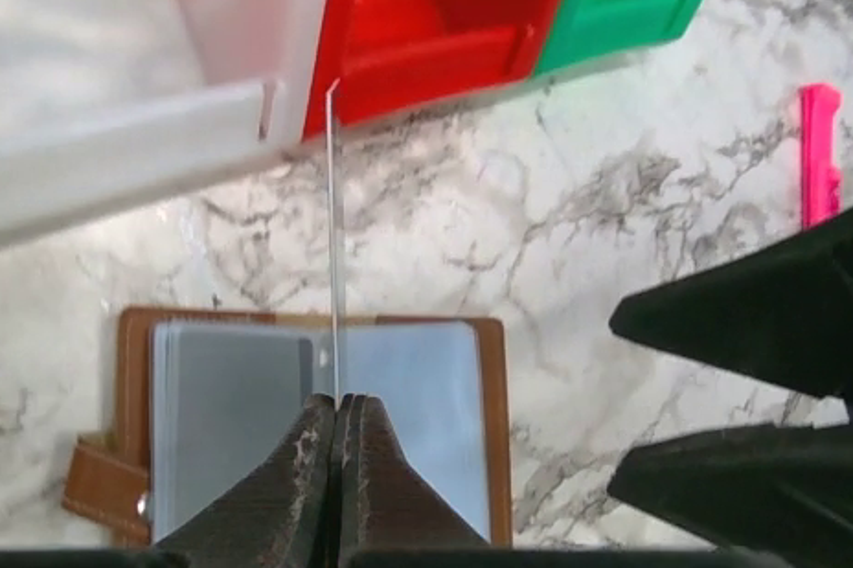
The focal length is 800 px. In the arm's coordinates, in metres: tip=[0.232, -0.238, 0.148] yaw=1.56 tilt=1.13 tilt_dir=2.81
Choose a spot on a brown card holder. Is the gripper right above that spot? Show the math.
Brown card holder: at (103, 491)
Spot straight below the gripper: (134, 425)
Offset right in the image ≈ -0.009 m
Offset up in the image ≈ -0.020 m
Image right, in the arm's axes = (cos(yaw), sin(yaw)) = (cos(1.56), sin(1.56)) = (0.011, 1.000)
Image up, in the arm's axes = (-sin(yaw), cos(yaw)) = (-1.000, 0.011)
Move = offset right × image right + offset up × image up = -0.009 × (0.011, 1.000) + (-0.020) × (-1.000, 0.011) = (0.020, -0.009) m
New position = tip + move = (0.232, -0.238) + (0.020, -0.009) = (0.252, -0.247) m
Length of the move = √(0.020² + (-0.009)²) = 0.022 m
Lined up (within 0.02 m)? 0.022 ≥ 0.02, so no
